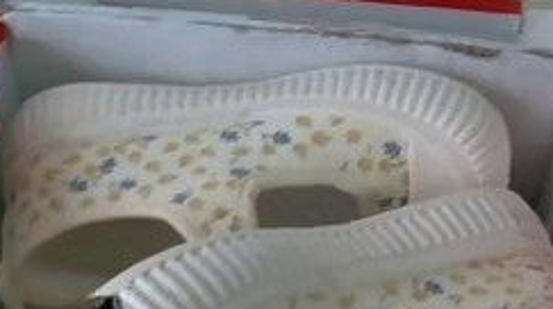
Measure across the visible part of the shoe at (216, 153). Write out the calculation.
Real size ~ 14.9 cm
Edges: (5, 212), (466, 85)
Size in pixels = sqrt((466 - 5)**2 + (212 - 85)**2) = 478 px
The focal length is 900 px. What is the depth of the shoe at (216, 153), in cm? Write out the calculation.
Distance = focal length * real size / size in pixels = 900 * 14.9 / 478 = 28.1 cm
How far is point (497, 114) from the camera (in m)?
0.294
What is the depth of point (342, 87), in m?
0.286
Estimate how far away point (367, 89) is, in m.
0.285
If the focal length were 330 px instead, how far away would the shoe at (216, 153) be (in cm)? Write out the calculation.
Distance = focal length * real size / size in pixels = 330 * 14.9 / 478 = 10.3 cm
